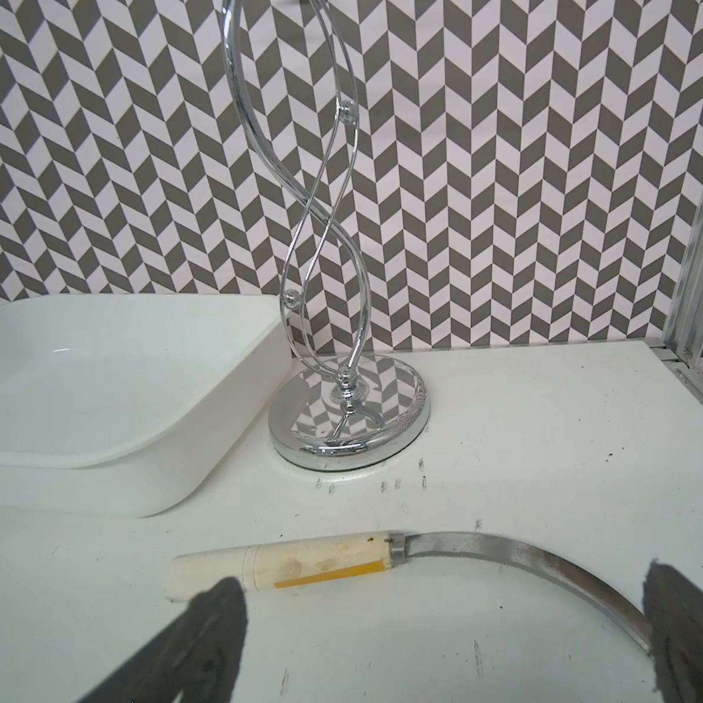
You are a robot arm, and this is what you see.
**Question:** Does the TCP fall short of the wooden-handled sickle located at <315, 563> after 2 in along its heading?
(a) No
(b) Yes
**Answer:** (b)

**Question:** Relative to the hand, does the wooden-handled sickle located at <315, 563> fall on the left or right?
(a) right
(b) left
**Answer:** (b)

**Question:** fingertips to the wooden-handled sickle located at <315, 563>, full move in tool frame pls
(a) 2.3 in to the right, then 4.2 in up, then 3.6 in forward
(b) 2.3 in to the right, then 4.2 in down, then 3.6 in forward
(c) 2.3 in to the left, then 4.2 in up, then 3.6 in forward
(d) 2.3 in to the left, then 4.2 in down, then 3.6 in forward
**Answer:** (d)

